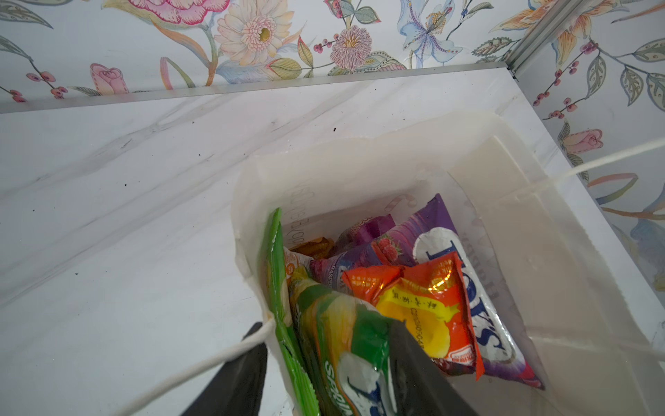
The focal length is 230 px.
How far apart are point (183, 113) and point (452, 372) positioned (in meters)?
0.488

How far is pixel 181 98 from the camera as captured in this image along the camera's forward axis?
0.420 metres

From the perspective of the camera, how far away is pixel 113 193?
34.5cm

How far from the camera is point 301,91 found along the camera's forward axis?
464 mm

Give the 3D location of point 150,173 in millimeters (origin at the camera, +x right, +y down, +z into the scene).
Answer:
(-279, -42, 363)

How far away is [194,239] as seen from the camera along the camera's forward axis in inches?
13.31

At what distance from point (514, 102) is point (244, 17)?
23.45 inches

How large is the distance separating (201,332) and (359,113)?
0.426 meters

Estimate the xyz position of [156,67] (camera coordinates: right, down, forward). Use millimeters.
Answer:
(-303, -223, 409)

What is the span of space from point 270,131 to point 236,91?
107 millimetres

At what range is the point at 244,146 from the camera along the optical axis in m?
0.404

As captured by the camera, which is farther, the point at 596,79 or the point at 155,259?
the point at 596,79

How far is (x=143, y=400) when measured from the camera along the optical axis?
0.881 ft

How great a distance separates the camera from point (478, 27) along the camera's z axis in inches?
20.75

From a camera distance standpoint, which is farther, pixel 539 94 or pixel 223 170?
pixel 539 94

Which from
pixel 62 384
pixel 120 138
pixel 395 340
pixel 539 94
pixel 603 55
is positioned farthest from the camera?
pixel 539 94

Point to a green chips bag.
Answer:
(345,324)

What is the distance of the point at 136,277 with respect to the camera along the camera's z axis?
311 mm

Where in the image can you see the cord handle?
[201,367]

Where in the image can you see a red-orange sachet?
(424, 299)
